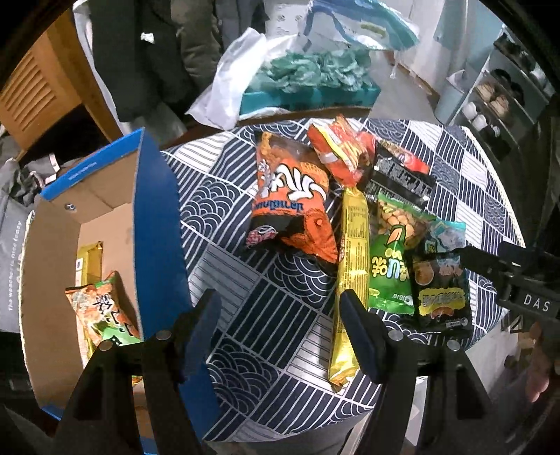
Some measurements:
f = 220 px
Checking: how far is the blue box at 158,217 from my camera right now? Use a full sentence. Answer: From the lens, the blue box at 158,217 is about 18.4 cm away.
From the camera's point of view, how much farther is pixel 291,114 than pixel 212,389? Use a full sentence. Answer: The depth of pixel 291,114 minus the depth of pixel 212,389 comes out to 23.7 cm.
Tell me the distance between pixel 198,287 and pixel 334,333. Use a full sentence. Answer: In the real scene, pixel 198,287 and pixel 334,333 are separated by 15.4 cm, point to point.
